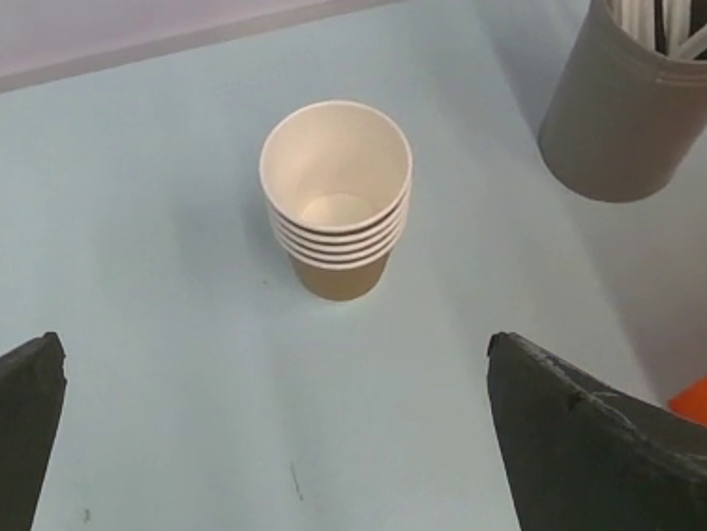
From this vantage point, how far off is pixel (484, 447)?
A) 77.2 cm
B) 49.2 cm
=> B
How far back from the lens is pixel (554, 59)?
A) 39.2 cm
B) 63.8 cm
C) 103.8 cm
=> B
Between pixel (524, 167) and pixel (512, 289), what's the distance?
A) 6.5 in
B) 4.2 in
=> B
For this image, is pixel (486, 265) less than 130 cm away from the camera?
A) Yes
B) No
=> A
